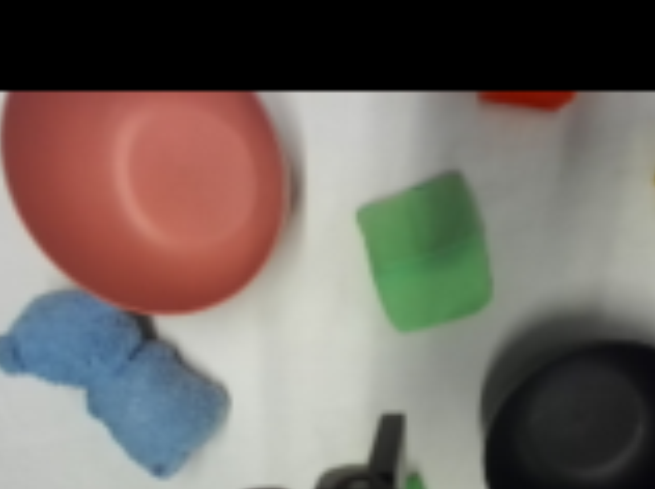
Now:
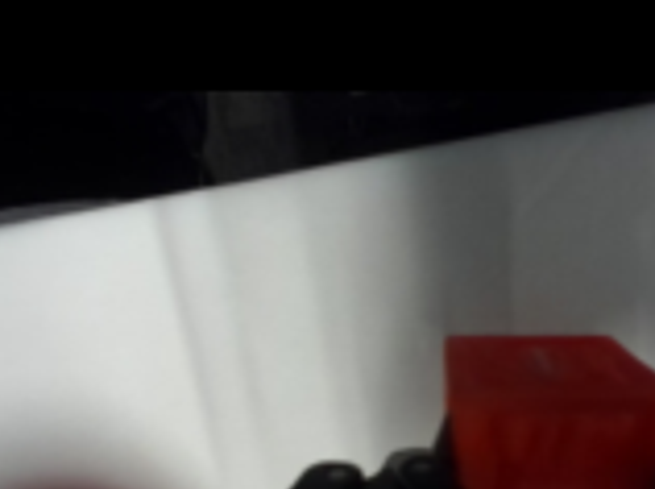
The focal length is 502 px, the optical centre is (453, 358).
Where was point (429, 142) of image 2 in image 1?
out of view
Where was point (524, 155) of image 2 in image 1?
out of view
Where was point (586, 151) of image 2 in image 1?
out of view
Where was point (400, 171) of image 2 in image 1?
out of view
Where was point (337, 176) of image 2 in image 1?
out of view
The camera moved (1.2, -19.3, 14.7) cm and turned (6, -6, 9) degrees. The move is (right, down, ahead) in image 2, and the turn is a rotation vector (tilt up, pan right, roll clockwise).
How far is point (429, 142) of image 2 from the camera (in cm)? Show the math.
In image 1: out of view, so can't triangulate
Estimated depth ≈ 19.0 cm
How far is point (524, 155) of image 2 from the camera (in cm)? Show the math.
In image 1: out of view, so can't triangulate
Estimated depth ≈ 18.9 cm
